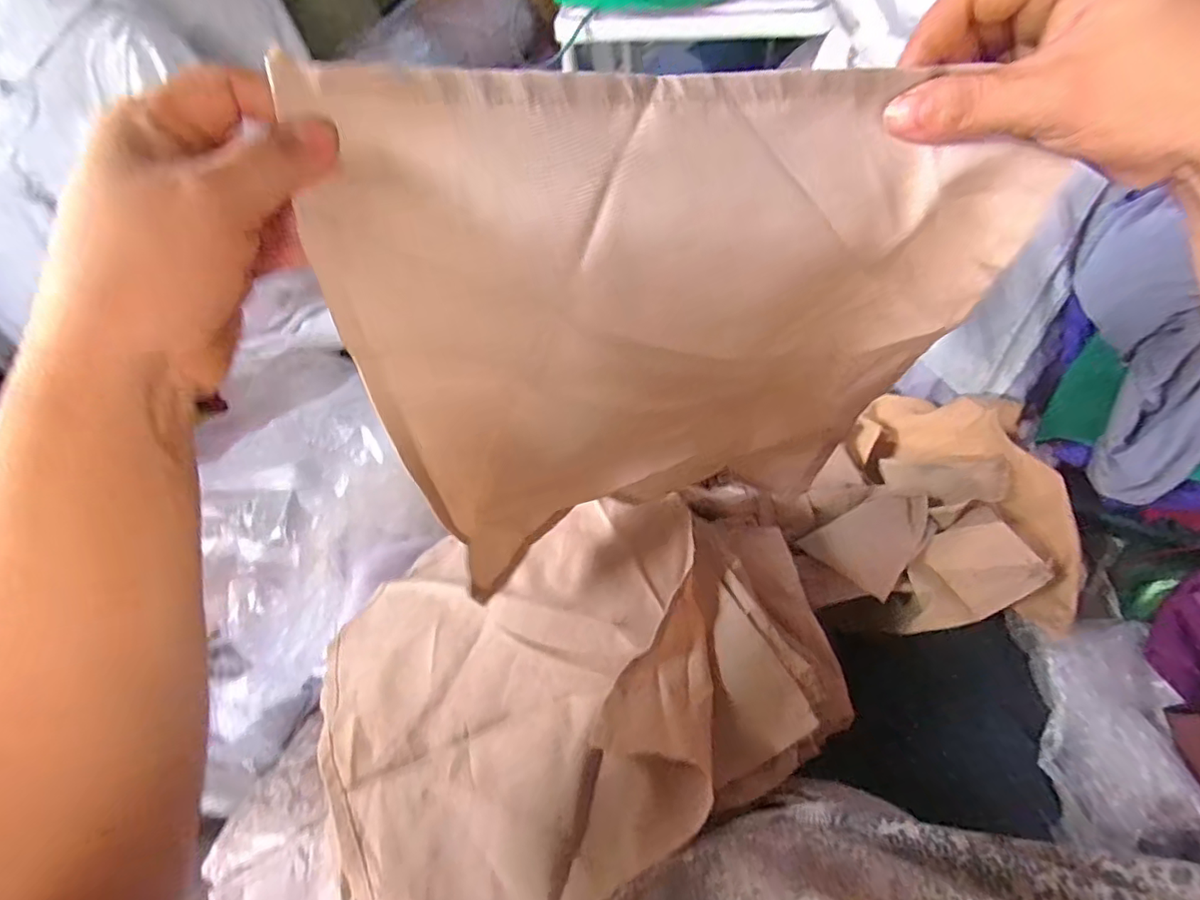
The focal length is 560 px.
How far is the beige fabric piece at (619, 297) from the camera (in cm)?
32.2
